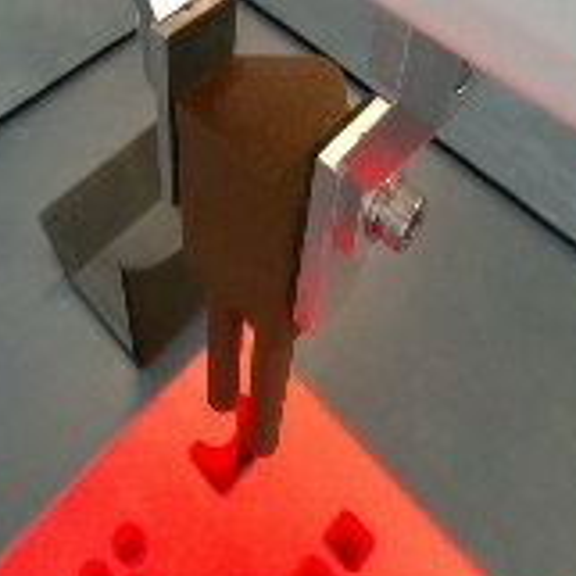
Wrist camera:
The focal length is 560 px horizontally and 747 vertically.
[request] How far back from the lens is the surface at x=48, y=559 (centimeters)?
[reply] ~24.7 cm
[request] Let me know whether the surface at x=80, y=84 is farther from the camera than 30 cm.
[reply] yep
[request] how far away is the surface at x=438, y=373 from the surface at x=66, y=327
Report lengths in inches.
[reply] ~10.0 in
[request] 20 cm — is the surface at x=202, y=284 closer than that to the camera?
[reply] nope
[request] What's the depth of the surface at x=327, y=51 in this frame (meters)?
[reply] ~0.544 m
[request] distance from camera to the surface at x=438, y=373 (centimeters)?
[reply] ~38.5 cm
